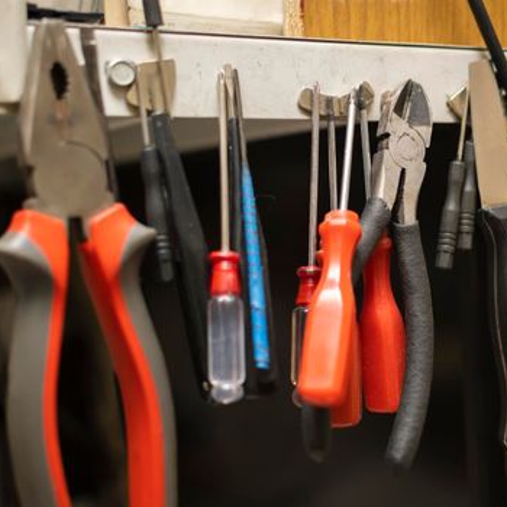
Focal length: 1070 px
is the tool handle grip @ (186, 246) thinner than 0.03 m across
Reply YES or NO.

YES

Which is largest, the diagonal cutting pliers @ (407, 245) or the tool handle grip @ (186, 246)?

diagonal cutting pliers

Length of the red-handled screwdriver @ (225, 296) (longest side) (m)? Leave out the unit.

0.148

